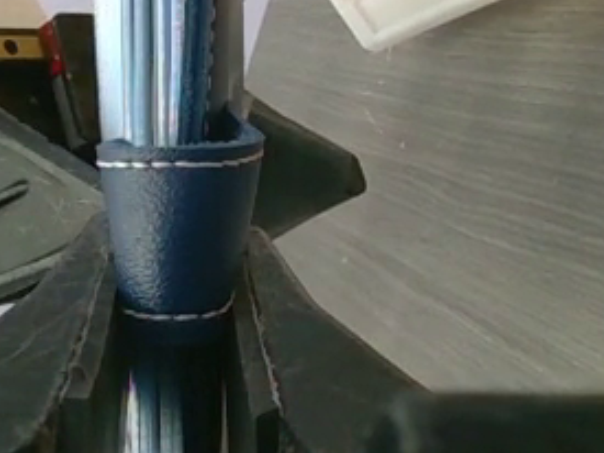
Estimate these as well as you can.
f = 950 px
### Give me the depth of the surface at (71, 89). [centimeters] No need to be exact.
32

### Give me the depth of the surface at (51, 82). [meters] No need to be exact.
0.33

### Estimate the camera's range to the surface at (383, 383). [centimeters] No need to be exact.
9

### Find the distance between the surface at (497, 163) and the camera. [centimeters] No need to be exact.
42

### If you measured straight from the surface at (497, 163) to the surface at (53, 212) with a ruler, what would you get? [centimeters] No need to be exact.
24

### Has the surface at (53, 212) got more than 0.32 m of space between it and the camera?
nope

